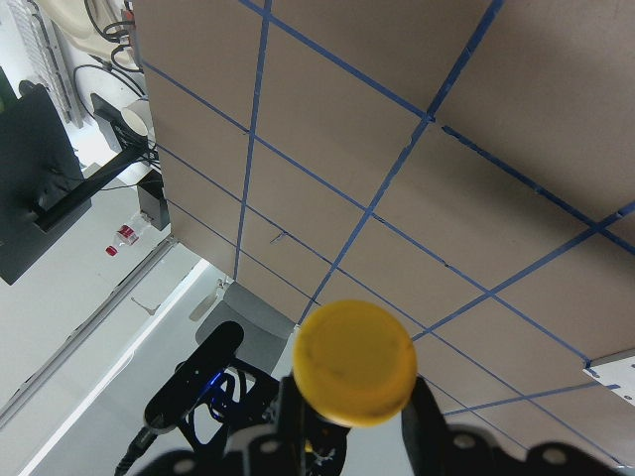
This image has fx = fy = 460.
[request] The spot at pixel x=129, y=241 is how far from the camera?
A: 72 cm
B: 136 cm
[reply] B: 136 cm
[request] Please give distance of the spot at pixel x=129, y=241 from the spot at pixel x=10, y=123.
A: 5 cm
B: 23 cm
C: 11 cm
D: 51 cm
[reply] D: 51 cm
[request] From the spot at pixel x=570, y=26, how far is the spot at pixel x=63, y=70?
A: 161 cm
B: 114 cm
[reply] B: 114 cm
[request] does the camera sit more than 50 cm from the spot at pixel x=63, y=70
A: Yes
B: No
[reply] A: Yes
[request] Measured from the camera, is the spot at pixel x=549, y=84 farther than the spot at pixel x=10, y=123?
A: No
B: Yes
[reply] A: No
